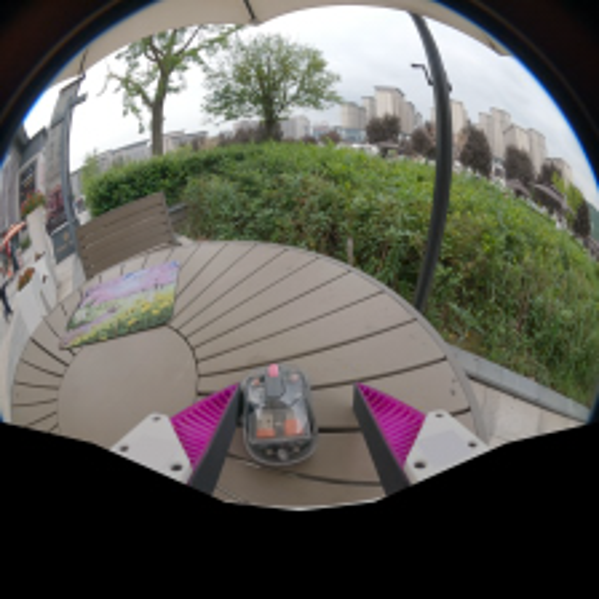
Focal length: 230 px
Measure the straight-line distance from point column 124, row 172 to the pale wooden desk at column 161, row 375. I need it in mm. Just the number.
3448
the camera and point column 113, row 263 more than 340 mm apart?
yes
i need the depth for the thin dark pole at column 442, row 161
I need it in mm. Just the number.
470
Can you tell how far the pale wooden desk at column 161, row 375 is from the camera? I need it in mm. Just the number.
225
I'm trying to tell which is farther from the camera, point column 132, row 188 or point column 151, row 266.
point column 132, row 188
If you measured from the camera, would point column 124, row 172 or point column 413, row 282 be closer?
point column 413, row 282
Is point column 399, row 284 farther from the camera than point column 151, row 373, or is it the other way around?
point column 399, row 284
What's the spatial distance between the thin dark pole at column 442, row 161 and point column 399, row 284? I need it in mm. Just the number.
1087
